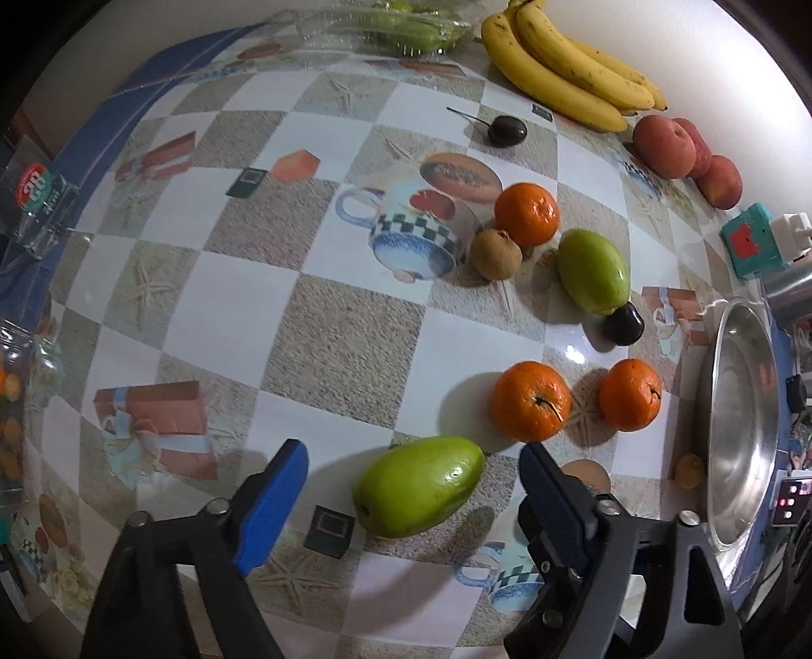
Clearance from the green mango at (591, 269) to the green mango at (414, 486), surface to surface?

9.0 centimeters

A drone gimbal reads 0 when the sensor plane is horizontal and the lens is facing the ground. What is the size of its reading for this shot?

16°

